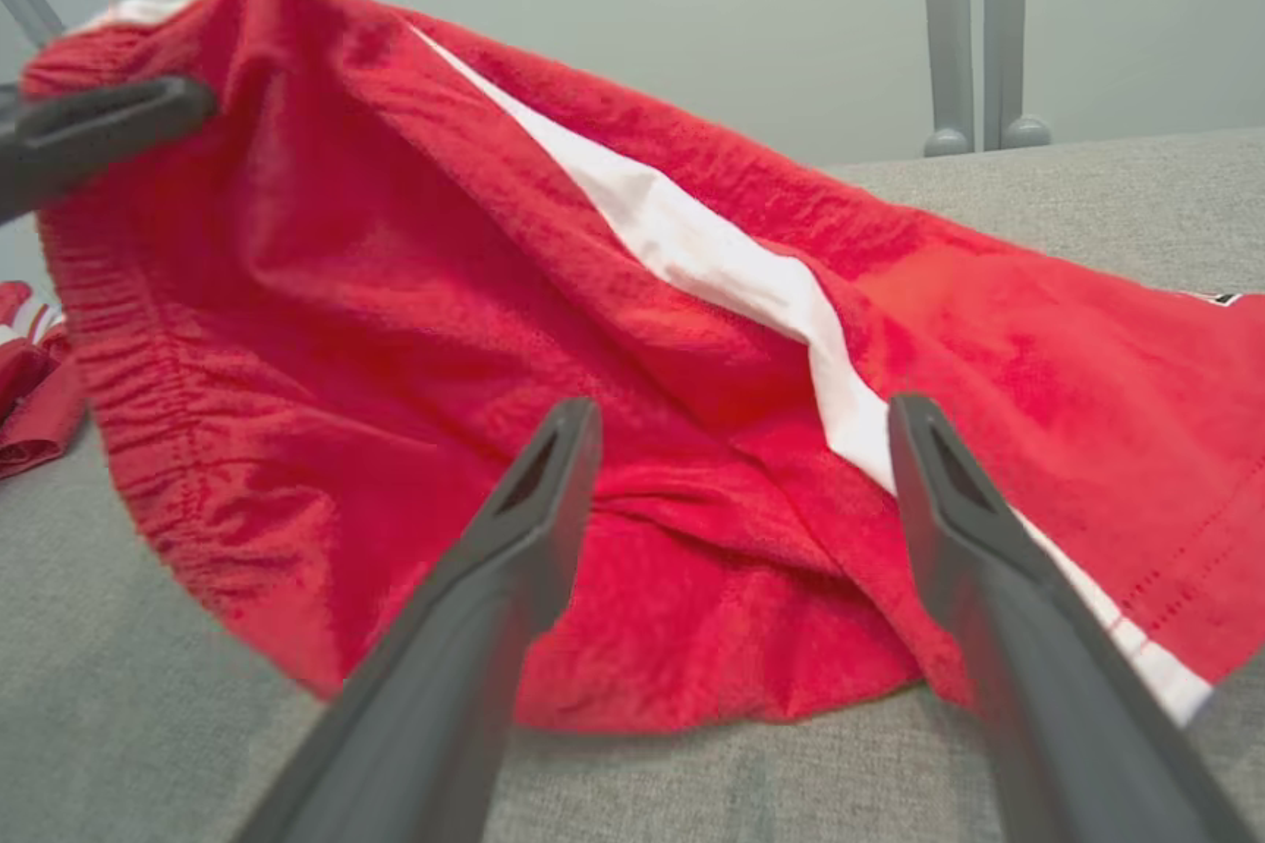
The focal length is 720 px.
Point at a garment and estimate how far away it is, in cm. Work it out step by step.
Location: (691, 420)
Edge pixels: (627, 733), (805, 167)
Span in pixels = sqrt((805 - 627)^2 + (733 - 167)^2) = 593 px
Real span ≈ 15.8 cm
Depth = focal length * real span / span in pixels = 720 * 15.8 / 593 = 19.2 cm
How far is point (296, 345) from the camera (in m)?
0.17
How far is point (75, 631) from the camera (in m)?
0.25
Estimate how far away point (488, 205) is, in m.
0.17
